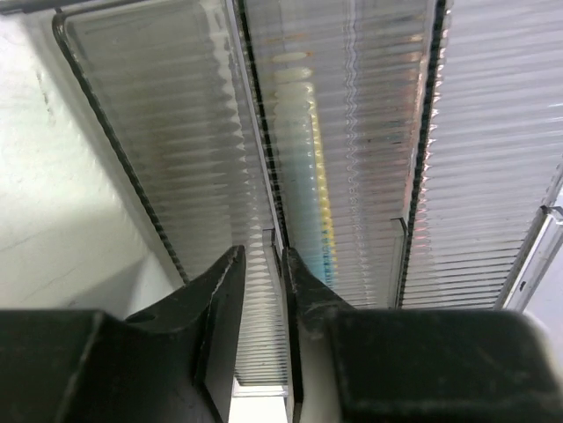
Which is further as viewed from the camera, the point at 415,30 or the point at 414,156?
the point at 414,156

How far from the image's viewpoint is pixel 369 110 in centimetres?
10.8

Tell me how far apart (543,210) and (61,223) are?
0.17 m

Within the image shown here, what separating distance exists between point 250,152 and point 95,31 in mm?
57

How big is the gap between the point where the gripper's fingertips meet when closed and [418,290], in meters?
0.08

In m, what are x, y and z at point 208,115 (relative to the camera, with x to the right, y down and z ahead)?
(-0.022, -0.032, 0.112)

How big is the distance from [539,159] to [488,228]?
33mm

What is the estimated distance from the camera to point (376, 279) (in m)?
0.16

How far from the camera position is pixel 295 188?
0.425ft

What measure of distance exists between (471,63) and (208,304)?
98mm

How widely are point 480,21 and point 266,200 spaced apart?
3.36 inches

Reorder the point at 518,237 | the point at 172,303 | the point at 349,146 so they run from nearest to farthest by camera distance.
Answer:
the point at 172,303
the point at 349,146
the point at 518,237

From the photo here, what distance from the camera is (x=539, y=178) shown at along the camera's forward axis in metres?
0.12

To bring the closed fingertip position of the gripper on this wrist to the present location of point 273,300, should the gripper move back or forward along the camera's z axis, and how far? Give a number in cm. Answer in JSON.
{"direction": "forward", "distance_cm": 3.1}

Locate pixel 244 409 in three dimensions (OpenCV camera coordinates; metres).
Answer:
(-0.024, 0.152, 0.269)

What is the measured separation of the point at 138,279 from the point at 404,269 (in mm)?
116

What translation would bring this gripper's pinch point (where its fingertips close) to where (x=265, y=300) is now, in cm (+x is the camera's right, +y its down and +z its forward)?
(0.0, 2.8, 3.3)

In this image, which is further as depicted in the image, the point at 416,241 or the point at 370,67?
the point at 416,241

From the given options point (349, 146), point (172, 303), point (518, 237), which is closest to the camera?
point (172, 303)

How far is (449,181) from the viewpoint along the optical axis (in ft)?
0.41

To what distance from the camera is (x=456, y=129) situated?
11.0 cm

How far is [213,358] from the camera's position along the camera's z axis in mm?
88

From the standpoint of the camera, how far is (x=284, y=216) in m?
0.14

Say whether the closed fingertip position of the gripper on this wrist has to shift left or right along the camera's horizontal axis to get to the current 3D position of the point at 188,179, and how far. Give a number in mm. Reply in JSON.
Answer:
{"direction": "left", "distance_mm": 27}

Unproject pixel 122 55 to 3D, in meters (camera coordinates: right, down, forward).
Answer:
(-0.045, -0.047, 0.101)

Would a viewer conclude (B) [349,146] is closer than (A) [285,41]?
No

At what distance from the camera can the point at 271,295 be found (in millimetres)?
177
